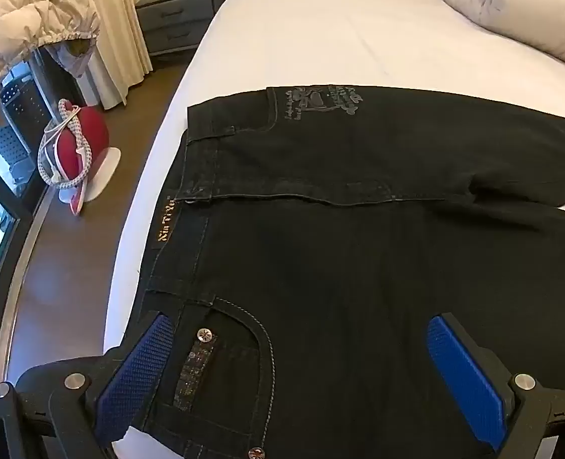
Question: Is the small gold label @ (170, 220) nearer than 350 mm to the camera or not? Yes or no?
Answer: Yes

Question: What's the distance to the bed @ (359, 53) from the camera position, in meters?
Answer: 0.43

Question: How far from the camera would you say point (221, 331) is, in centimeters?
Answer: 21

